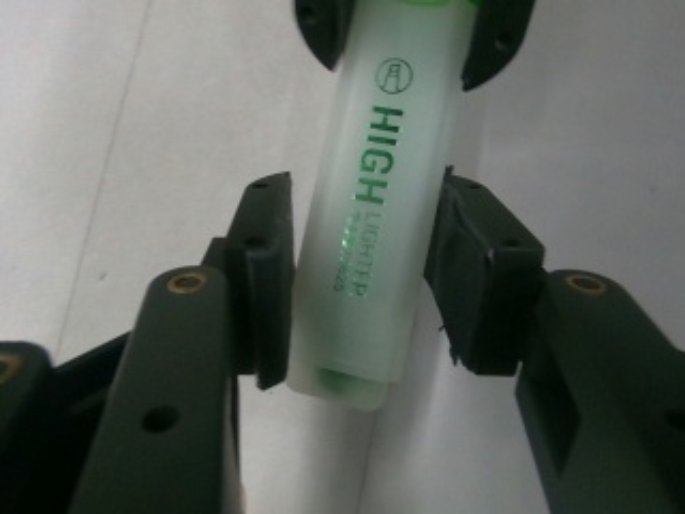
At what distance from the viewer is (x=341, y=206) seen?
0.079 m

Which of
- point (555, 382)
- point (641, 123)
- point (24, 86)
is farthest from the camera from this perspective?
point (24, 86)

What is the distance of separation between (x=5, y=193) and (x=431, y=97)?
135mm

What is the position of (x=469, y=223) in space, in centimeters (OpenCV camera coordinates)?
(2.0, -0.5, 7.4)

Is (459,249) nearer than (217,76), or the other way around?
(459,249)

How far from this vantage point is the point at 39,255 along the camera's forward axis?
136 millimetres

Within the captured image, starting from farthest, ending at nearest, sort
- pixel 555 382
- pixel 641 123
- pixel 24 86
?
pixel 24 86 > pixel 641 123 > pixel 555 382

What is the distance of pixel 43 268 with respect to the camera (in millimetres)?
135

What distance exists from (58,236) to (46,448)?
10.3 cm

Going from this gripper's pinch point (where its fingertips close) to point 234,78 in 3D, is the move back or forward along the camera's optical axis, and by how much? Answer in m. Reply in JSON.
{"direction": "forward", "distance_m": 0.027}

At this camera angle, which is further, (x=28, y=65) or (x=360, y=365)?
(x=28, y=65)

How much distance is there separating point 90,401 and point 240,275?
0.026 meters

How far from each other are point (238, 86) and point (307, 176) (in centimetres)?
3.5

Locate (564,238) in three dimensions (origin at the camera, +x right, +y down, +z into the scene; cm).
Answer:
(5.6, -0.5, 11.8)

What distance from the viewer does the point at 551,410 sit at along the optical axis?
62 mm

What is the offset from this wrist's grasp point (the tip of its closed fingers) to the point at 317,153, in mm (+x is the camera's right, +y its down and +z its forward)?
(-9, -24, 21)

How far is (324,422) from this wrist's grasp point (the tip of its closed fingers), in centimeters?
4.9

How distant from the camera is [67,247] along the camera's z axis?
135 mm

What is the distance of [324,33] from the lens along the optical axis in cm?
8.3

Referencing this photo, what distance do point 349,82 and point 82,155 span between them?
0.098 meters

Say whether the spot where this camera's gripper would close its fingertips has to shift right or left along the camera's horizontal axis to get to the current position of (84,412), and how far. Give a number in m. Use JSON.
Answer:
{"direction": "left", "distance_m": 0.035}

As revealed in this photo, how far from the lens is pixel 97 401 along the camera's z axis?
0.061 m

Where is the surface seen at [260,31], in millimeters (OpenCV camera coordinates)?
(-24, -67, 136)

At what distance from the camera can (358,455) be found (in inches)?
4.60

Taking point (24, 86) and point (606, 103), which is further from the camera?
point (24, 86)

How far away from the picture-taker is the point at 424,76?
7.9 centimetres

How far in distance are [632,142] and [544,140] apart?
0.021 metres
